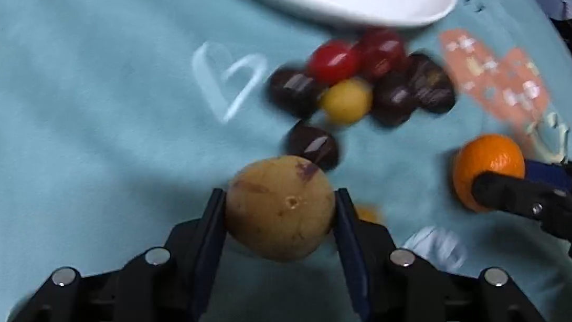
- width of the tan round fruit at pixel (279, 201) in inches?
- about 1.5 inches
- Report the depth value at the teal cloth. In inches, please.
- about 5.8 inches
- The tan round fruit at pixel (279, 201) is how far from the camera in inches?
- about 4.0 inches
